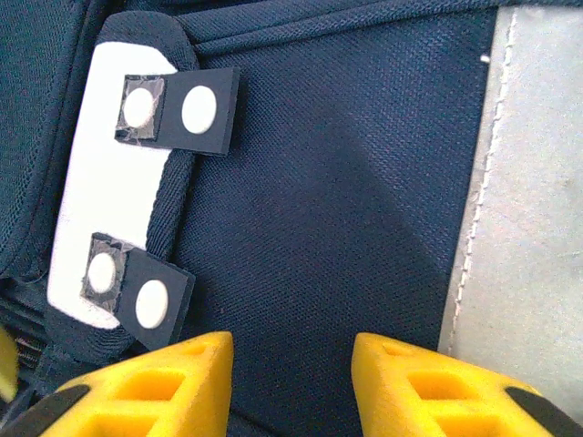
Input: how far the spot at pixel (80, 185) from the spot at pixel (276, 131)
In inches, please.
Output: approx. 3.2 inches
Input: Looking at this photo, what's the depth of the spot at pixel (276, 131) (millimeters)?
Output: approx. 109 millimeters
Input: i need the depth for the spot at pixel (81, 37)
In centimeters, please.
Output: approx. 13.9 centimeters
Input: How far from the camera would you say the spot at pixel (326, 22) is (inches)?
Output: approx. 3.9 inches
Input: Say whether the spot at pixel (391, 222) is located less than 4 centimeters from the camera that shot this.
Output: no
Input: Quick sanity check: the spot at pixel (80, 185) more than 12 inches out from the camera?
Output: no
